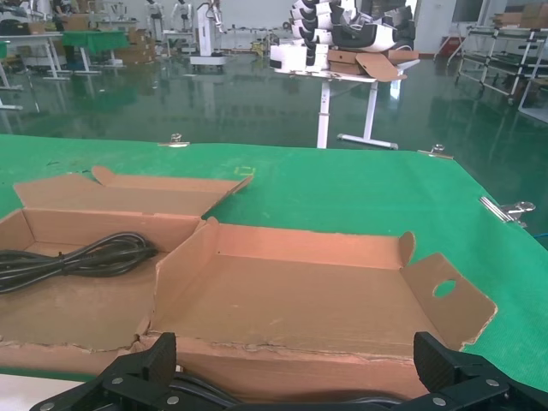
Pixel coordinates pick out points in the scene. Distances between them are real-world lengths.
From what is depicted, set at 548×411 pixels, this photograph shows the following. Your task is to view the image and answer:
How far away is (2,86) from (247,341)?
5245 millimetres

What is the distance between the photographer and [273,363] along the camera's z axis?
0.239 meters

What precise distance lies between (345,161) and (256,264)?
36.2cm

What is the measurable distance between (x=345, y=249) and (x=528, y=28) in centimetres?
465.9

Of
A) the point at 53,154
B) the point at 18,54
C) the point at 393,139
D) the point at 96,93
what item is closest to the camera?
the point at 53,154

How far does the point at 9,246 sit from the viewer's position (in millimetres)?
407

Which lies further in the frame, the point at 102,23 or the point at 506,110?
the point at 102,23

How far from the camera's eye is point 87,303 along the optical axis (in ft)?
1.158

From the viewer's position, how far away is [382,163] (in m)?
0.667

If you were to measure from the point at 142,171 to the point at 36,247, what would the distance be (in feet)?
0.829

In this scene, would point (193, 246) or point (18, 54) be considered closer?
point (193, 246)

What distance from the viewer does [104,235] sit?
424 millimetres

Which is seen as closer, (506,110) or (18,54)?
(506,110)

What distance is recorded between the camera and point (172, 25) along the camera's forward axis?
507.4 cm

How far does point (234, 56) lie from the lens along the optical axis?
17.459ft

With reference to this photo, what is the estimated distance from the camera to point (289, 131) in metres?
2.916

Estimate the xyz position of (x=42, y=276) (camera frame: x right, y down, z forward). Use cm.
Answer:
(-25.3, 7.5, 35.9)

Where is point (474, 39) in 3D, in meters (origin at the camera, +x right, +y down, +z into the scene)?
(2.809, -2.369, 4.682)

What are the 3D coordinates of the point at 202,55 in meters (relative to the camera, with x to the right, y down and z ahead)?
(-1.020, -2.120, 4.645)

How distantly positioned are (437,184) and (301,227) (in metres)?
0.284

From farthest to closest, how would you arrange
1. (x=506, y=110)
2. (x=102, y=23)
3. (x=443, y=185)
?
(x=102, y=23)
(x=506, y=110)
(x=443, y=185)

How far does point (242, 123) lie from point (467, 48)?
3.818 meters

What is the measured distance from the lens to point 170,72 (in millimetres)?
4803
